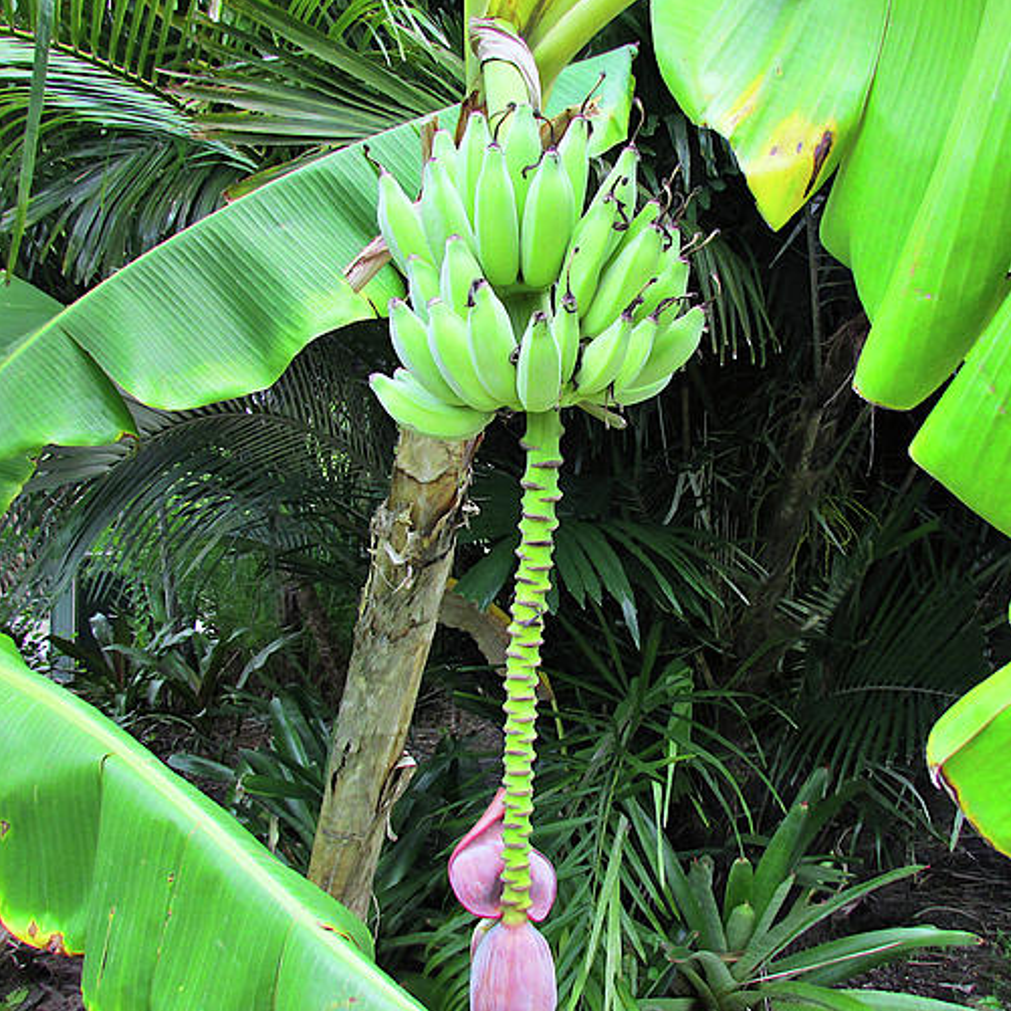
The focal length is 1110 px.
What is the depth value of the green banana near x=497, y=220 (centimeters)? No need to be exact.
100 centimeters, roughly.

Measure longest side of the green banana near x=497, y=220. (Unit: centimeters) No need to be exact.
13 centimeters or so.

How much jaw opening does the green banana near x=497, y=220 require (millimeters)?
I'd say 38 millimeters.

